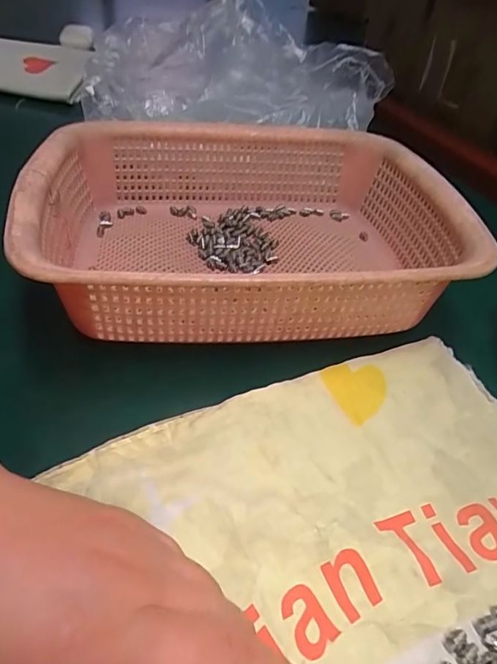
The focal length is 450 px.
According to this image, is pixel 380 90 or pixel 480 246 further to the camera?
pixel 380 90

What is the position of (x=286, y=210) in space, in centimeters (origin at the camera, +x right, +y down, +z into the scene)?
(3.5, -11.5, 42.2)

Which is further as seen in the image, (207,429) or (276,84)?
(276,84)

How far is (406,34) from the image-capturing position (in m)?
0.649

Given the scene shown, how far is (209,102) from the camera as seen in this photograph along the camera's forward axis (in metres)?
0.522

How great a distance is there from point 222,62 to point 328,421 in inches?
20.15

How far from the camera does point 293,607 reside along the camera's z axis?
7.75 inches

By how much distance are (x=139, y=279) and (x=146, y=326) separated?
48mm

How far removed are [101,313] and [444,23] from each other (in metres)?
0.615

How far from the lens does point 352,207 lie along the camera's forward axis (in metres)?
0.422

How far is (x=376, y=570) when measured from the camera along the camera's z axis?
20.7 cm

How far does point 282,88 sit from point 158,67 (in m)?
0.186

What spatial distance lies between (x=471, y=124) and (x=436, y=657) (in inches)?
23.04

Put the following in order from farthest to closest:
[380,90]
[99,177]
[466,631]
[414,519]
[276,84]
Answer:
[276,84], [380,90], [99,177], [414,519], [466,631]

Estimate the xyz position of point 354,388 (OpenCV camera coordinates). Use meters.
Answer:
(0.065, 0.034, 0.278)

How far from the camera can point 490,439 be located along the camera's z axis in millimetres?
271

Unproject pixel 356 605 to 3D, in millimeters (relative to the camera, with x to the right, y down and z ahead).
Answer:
(47, 120, 201)

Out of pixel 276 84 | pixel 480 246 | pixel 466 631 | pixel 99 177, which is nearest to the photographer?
pixel 466 631

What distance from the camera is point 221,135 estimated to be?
1.271ft

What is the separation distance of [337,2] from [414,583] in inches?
50.91

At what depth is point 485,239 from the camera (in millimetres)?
280

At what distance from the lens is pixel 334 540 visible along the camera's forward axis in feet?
0.694

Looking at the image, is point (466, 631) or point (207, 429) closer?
point (466, 631)
